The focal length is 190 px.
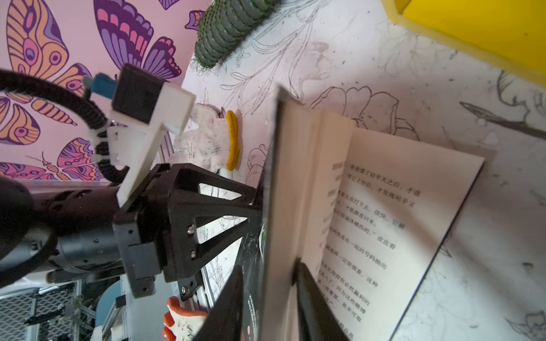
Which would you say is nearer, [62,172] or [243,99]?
[243,99]

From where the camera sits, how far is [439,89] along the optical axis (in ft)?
0.39

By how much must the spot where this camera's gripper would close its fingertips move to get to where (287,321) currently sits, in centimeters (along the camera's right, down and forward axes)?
(1.1, 2.1, 0.0)

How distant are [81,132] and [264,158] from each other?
493mm

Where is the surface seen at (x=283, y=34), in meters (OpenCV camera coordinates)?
(0.017, -0.139, 0.216)

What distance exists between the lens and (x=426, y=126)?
12.3 cm

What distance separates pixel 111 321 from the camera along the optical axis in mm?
640

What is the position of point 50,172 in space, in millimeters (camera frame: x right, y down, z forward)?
(-536, 15, 471)

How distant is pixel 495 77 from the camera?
0.341ft

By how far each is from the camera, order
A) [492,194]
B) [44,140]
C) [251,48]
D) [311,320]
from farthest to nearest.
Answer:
[44,140] > [251,48] > [492,194] > [311,320]

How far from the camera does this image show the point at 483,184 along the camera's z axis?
0.10 meters

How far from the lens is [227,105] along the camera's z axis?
0.28 meters

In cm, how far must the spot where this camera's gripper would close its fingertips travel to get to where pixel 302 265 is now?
1.9

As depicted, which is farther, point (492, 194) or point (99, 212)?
point (99, 212)

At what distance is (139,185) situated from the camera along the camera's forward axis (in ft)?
0.48

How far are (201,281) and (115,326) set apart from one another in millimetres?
605

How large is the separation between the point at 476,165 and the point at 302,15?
191 mm

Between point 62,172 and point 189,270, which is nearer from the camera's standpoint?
point 189,270

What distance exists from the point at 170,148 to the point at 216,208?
354 mm

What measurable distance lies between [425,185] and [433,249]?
0.04 m

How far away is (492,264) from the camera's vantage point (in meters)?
0.10

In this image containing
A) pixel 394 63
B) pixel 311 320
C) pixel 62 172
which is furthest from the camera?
pixel 62 172

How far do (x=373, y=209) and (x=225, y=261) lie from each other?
20.5 centimetres

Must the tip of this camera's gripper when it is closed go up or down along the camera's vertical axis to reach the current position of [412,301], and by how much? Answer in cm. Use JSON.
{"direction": "down", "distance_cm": 3.0}

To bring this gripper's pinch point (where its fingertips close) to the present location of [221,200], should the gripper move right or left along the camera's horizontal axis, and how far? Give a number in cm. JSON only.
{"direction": "left", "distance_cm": 3.7}

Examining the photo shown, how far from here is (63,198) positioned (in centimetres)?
14.6

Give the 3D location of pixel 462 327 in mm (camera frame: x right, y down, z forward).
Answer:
(107, 84, 106)
